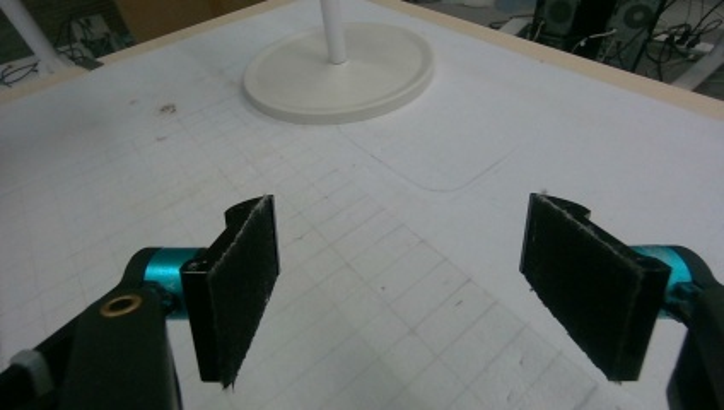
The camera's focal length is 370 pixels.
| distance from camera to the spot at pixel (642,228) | 23 cm. |
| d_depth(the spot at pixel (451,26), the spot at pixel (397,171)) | 18 cm. |
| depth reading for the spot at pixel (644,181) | 26 cm. |
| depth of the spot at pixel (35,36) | 161 cm. |
